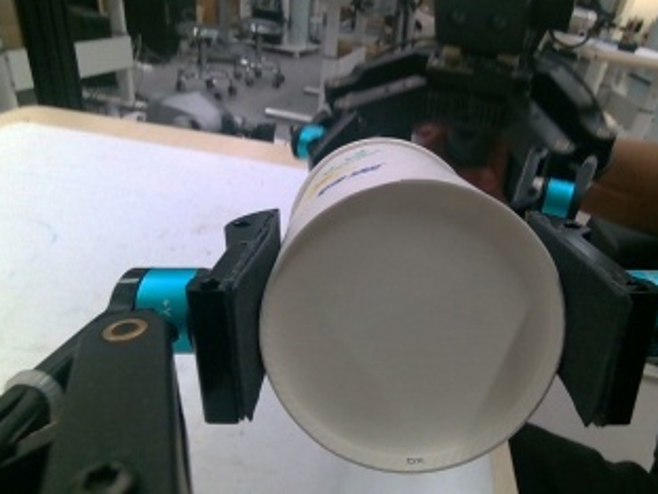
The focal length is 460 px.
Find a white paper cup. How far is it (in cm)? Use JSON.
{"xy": [412, 309], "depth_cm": 8.5}
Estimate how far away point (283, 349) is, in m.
0.09
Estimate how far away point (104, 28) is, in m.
2.32
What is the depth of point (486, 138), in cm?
22.4
